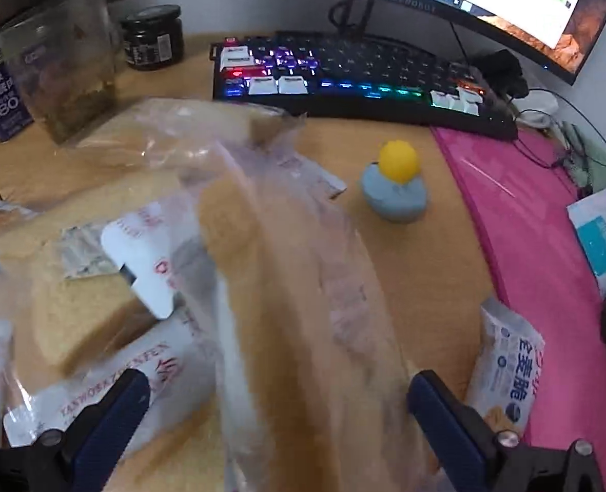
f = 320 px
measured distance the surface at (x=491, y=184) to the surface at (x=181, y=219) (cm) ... 24.7
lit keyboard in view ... Yes
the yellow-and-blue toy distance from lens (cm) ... 18.5
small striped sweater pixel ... No small striped sweater in view
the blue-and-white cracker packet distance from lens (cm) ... 12.2
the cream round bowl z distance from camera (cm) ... No cream round bowl in this image
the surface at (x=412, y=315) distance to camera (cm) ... 16.4
